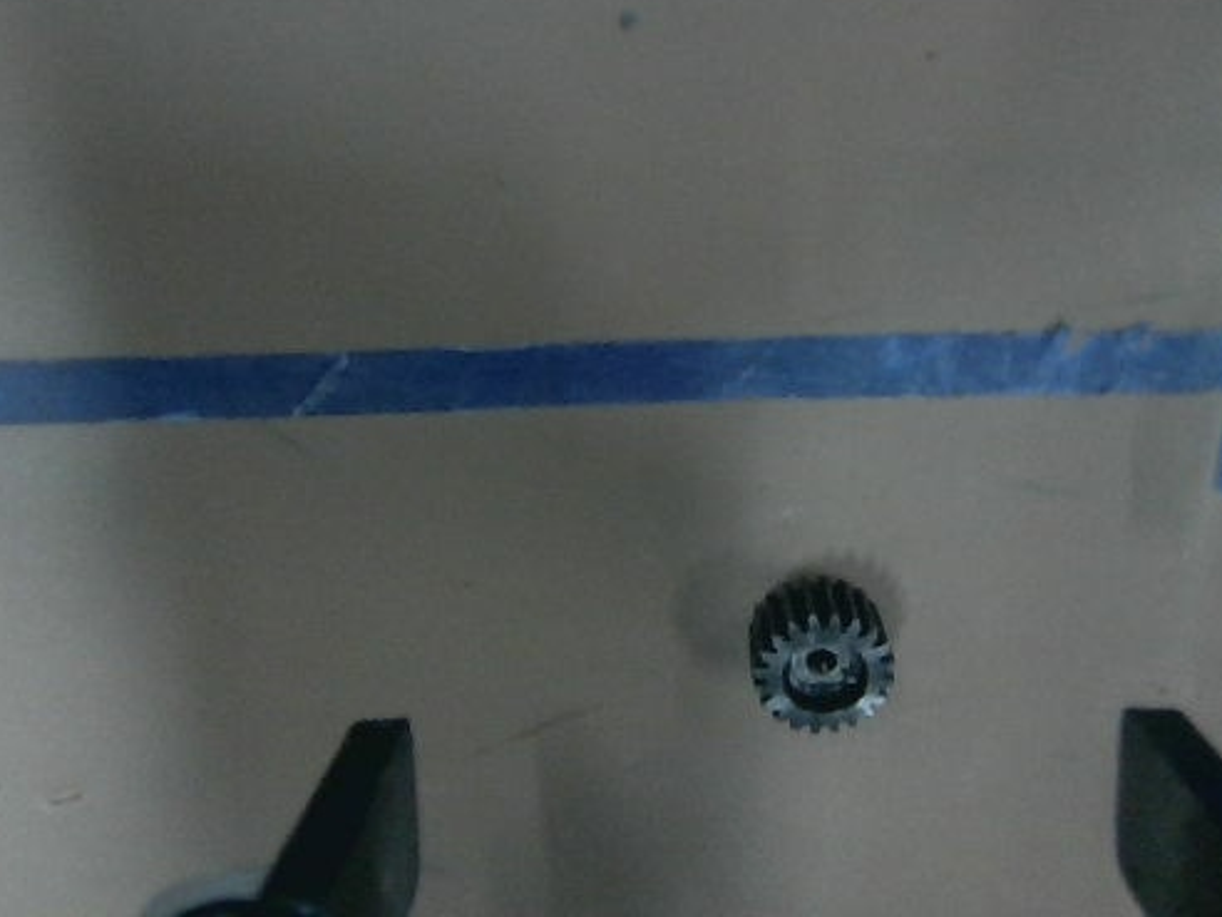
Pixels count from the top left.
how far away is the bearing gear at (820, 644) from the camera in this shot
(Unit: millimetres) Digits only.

179

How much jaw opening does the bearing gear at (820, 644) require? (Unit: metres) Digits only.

0.022

